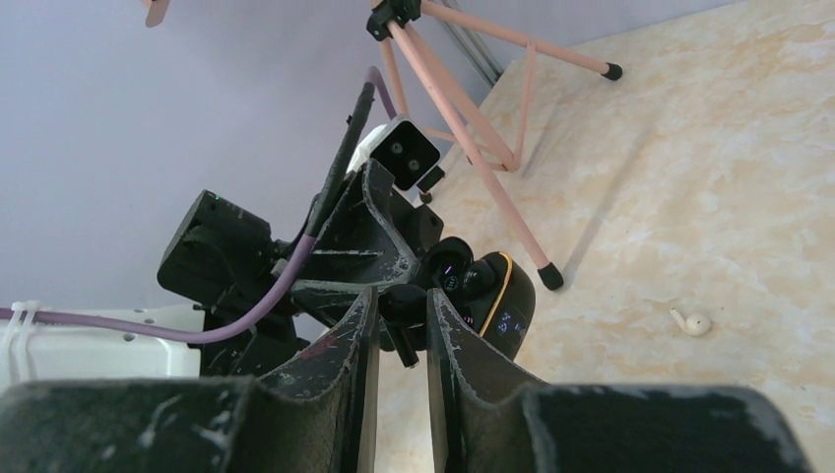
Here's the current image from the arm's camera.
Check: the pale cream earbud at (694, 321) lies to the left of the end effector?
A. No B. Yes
A
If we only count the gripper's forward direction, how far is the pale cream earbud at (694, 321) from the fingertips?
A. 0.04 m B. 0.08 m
B
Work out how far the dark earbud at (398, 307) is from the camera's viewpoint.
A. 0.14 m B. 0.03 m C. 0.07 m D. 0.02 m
A
